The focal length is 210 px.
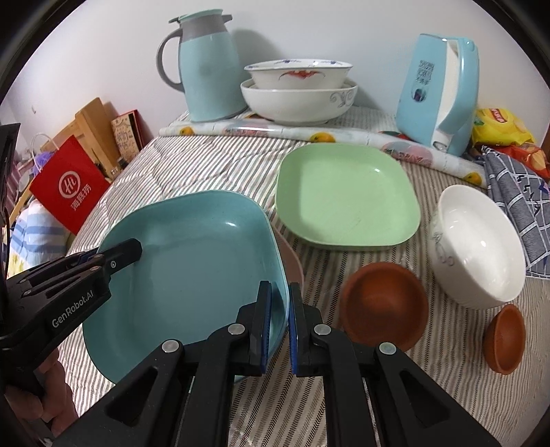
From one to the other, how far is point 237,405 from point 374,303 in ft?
0.453

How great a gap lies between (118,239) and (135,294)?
0.048 meters

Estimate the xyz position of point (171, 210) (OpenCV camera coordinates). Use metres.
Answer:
(-0.091, -0.020, 0.162)

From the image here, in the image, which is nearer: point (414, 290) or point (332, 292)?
point (414, 290)

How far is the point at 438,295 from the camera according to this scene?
0.153 meters

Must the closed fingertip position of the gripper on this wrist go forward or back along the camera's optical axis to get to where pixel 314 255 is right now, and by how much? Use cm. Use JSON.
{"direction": "forward", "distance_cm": 6.2}

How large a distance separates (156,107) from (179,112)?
103mm

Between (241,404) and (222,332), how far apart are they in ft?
0.339

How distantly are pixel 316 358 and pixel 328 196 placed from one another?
0.188 meters

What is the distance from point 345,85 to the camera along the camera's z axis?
27.4cm

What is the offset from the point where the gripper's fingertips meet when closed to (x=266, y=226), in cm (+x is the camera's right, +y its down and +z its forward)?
(-0.9, -4.2, 0.8)

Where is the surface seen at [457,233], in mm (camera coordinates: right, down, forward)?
(183, 0, 161)

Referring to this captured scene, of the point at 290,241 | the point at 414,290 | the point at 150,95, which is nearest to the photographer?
the point at 414,290

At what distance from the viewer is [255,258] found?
0.151m

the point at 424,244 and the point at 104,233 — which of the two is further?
the point at 104,233

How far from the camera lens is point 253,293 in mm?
141

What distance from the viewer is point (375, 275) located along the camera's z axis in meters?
0.150

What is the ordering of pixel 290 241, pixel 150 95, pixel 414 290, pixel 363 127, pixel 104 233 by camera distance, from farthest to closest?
1. pixel 150 95
2. pixel 363 127
3. pixel 104 233
4. pixel 290 241
5. pixel 414 290

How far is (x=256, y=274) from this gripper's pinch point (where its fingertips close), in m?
0.025

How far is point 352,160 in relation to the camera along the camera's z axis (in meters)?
0.239

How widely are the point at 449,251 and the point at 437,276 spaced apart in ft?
0.108

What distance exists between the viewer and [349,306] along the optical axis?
14.0 centimetres

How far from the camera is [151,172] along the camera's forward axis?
303mm

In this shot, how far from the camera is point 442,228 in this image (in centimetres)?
12.4

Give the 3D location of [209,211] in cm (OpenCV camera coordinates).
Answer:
(-5.9, -1.9, 17.0)

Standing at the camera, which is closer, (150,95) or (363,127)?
(363,127)

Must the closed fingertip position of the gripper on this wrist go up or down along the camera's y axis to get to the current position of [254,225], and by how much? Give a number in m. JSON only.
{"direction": "up", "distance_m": 0.043}
